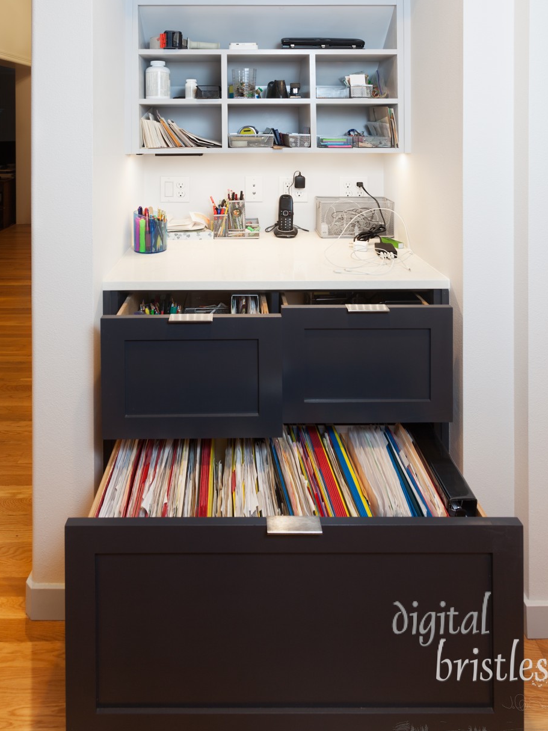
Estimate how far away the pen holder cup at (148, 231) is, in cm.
232.8
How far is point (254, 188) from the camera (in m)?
2.771
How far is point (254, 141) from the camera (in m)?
2.525
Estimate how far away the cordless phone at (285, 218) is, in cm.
266.0
